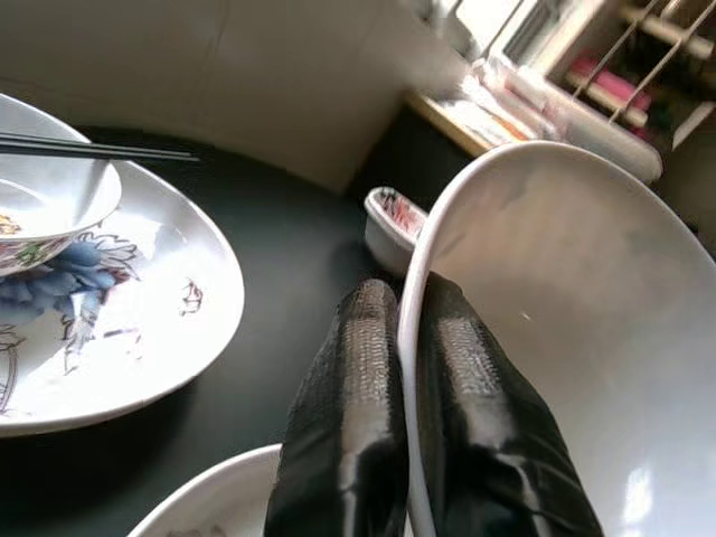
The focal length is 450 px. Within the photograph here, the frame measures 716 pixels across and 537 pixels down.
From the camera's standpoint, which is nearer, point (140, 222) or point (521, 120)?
point (140, 222)

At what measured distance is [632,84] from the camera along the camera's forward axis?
40.08 inches

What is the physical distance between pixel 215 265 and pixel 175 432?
0.10 meters

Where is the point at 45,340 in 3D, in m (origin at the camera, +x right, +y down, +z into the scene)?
(-0.135, 0.034, 0.195)

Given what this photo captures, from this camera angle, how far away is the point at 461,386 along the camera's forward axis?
6.1 cm

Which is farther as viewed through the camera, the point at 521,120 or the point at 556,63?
the point at 556,63

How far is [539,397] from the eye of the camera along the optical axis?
6.2 centimetres

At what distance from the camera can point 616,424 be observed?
148 millimetres

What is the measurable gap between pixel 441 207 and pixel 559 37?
1.14 m

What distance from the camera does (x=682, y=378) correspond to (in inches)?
5.72

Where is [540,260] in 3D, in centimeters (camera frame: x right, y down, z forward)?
(5.7, -0.1, 14.2)

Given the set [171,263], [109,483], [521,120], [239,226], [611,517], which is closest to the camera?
[611,517]

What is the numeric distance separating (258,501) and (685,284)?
0.558 ft

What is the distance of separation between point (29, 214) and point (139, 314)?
0.07m

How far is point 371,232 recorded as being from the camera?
483 millimetres

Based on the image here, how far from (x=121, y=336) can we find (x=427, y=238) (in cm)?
18.9

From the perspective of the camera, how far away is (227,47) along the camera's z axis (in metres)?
0.45

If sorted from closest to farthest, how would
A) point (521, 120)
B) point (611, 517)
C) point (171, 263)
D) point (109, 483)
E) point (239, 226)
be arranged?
1. point (611, 517)
2. point (109, 483)
3. point (171, 263)
4. point (239, 226)
5. point (521, 120)

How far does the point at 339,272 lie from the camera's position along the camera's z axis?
429 mm

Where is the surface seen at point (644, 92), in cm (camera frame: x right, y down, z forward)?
(64.1, -38.2, 101.0)

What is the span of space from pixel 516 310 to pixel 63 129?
26.0cm

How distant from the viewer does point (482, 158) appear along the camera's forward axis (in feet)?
0.33
